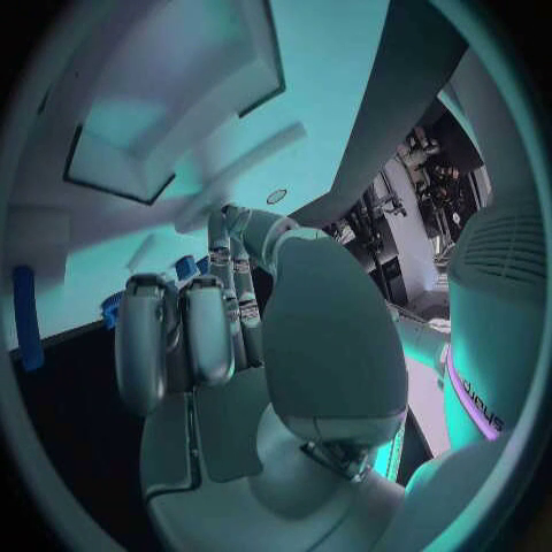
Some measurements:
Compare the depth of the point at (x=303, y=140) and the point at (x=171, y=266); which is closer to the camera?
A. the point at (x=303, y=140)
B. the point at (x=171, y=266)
A
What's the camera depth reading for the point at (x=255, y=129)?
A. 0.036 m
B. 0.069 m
B
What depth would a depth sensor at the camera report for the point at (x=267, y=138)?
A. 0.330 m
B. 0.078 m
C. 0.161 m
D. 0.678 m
B
